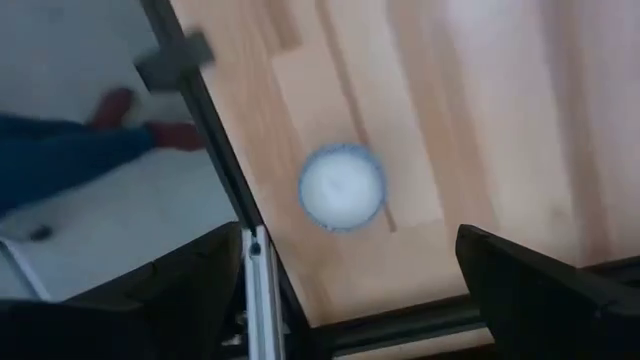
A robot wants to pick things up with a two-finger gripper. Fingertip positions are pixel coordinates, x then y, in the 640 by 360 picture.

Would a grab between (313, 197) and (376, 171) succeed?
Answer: No

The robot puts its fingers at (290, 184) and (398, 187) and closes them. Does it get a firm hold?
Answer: Yes

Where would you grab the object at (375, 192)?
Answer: [[291, 167], [394, 195]]

